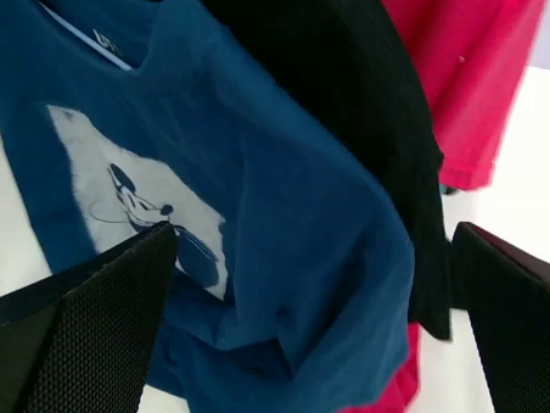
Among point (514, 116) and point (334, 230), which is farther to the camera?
point (514, 116)

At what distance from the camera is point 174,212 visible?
1.247ft

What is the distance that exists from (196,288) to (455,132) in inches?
10.94

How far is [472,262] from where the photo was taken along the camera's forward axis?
133 mm

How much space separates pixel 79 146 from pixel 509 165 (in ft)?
1.75

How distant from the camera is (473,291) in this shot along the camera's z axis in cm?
13.2

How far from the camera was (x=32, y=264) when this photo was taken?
534mm

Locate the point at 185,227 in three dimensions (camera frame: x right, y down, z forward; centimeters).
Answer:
(-7.1, 1.6, 39.1)

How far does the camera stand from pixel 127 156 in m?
0.36

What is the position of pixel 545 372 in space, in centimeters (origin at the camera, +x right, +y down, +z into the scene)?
(5.4, 3.3, 9.1)

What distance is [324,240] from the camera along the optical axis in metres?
0.23

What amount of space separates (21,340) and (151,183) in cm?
29.5

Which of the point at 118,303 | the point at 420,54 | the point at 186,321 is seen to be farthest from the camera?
the point at 186,321

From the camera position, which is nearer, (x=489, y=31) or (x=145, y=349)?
(x=145, y=349)

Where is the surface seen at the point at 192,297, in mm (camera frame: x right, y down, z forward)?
(-75, 83, 453)

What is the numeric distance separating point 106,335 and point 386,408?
41.3cm

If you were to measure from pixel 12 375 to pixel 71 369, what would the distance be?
0.02 metres

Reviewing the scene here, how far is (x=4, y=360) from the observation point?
0.250 feet

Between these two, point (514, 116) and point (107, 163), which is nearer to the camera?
point (107, 163)

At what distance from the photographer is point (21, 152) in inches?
16.08

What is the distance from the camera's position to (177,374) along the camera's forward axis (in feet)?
1.56

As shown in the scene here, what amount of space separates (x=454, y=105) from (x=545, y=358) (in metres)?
0.23

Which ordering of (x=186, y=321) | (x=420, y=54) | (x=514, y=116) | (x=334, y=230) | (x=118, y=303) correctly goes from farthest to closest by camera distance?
(x=514, y=116), (x=186, y=321), (x=420, y=54), (x=334, y=230), (x=118, y=303)
